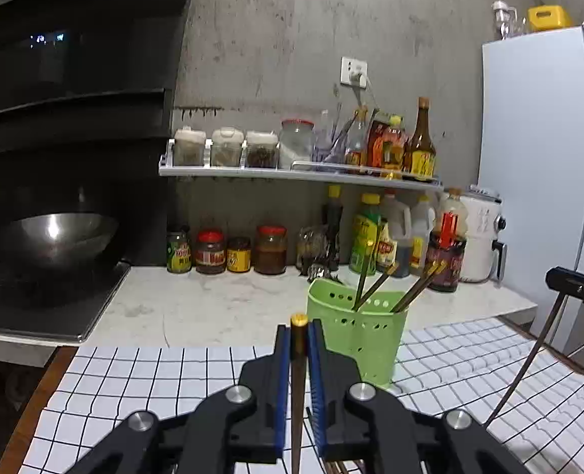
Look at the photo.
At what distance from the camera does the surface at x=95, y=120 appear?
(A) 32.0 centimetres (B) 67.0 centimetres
(B)
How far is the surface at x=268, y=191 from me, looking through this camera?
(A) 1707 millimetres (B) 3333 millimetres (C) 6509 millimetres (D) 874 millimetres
(D)
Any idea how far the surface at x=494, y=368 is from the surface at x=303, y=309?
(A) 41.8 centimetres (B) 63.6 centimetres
(A)
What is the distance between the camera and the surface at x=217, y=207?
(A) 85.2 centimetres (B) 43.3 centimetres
(A)
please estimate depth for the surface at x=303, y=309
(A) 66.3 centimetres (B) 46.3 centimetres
(A)
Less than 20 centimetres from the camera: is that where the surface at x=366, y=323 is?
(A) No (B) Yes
(A)
